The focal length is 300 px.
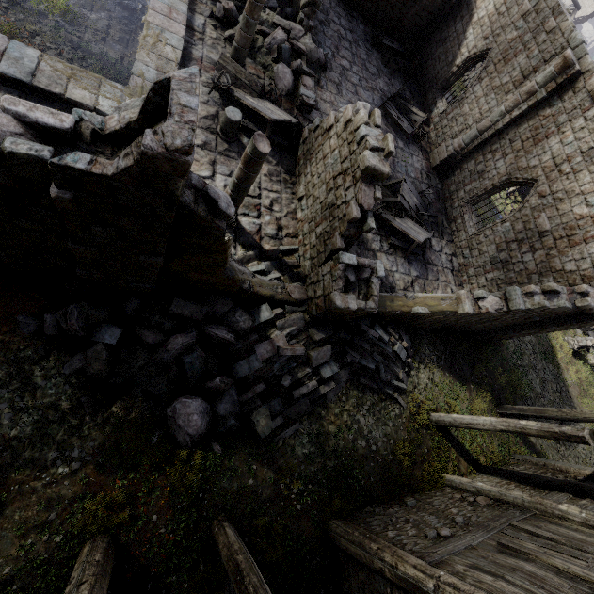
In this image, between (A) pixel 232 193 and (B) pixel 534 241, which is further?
(B) pixel 534 241

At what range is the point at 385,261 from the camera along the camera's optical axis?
42.6 ft

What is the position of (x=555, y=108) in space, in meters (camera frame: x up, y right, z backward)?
(7.96, 10.95, -12.74)

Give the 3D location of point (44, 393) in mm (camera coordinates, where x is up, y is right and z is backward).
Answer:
(-1969, -5117, -6113)

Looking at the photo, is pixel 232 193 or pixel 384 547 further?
pixel 232 193

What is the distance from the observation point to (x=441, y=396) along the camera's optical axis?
12117mm

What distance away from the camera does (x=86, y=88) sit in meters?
8.57

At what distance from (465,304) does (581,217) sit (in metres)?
5.97

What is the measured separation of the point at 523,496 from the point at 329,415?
5712mm

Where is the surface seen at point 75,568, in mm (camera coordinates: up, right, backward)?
(-4400, -3589, -4883)

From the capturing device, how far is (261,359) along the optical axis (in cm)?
809

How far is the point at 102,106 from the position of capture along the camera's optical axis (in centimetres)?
864

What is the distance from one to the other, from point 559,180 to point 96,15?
18186mm

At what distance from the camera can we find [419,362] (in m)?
12.2

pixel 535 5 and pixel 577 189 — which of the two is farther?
pixel 535 5

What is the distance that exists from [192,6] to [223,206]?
42.3 feet

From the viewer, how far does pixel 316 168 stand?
408 inches

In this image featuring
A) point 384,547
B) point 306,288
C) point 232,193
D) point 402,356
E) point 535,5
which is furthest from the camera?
point 535,5

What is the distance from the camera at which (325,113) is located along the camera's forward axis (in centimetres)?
1408

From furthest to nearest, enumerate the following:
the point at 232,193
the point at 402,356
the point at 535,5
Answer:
the point at 535,5, the point at 402,356, the point at 232,193

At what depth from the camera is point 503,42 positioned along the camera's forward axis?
15.1m

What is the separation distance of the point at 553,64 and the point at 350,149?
1113 centimetres

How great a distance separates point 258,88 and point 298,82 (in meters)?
2.55
